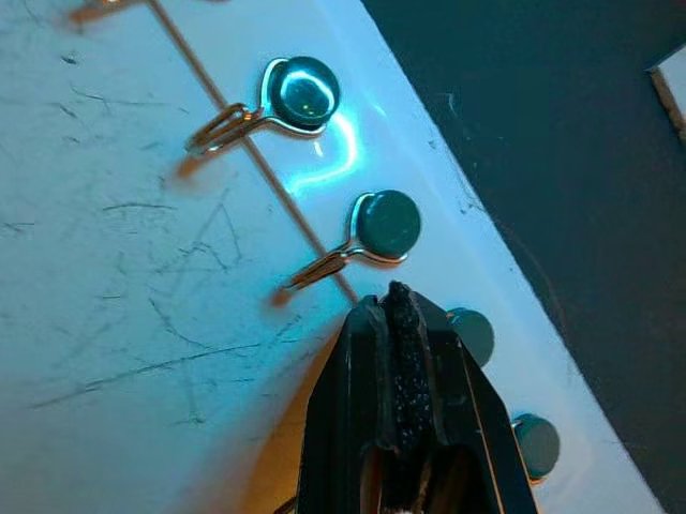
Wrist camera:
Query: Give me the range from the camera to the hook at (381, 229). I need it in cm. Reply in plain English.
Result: The hook at (381, 229) sits about 11.7 centimetres away.
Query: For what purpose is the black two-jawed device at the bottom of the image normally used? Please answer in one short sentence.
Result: It is normally used to grasp and hold objects.
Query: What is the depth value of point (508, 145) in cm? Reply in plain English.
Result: Approximately 14.5 centimetres.
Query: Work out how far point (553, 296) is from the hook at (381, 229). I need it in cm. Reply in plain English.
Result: It comes to 7.2 centimetres.
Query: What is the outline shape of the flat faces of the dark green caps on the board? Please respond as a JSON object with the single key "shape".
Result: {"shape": "round"}
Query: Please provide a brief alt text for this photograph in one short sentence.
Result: A black gripper is positioned over a scratched white board fitted with a row of metal wire fixtures and dark green pieces.
